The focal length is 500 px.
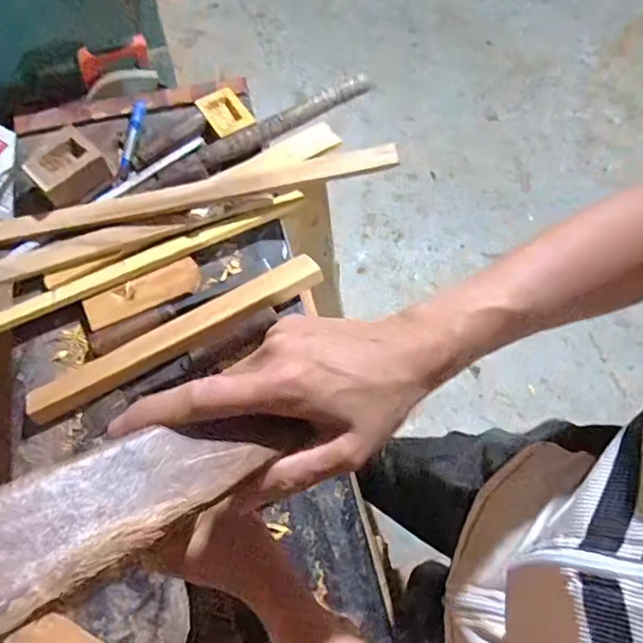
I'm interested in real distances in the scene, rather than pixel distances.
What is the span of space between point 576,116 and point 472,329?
1.78m

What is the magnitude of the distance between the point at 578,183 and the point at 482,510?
154.5 cm

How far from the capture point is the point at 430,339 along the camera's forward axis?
0.28 metres

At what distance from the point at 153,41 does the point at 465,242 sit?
1.21m

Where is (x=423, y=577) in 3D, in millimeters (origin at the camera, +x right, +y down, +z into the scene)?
(217, 541, 1057)

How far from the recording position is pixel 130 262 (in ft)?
2.34

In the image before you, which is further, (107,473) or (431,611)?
(431,611)

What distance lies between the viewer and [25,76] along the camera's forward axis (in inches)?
64.01

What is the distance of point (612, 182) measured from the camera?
5.492 ft

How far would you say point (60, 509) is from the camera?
0.616 ft

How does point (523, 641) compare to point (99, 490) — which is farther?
point (523, 641)

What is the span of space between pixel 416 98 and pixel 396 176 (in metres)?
0.35

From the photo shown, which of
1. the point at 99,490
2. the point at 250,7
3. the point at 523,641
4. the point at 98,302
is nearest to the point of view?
the point at 99,490

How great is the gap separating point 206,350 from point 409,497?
1.172 feet

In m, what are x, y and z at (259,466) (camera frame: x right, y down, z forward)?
(-0.029, 0.069, 0.237)

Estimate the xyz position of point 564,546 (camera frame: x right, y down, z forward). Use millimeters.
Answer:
(112, 104, 230)

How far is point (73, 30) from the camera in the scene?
1.55 m

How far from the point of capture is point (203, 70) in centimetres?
185.2

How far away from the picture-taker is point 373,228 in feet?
5.03

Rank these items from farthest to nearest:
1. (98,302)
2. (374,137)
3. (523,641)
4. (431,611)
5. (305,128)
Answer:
(374,137) → (431,611) → (305,128) → (98,302) → (523,641)

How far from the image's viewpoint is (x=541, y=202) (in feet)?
5.08

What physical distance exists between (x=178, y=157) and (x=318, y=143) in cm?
22.4
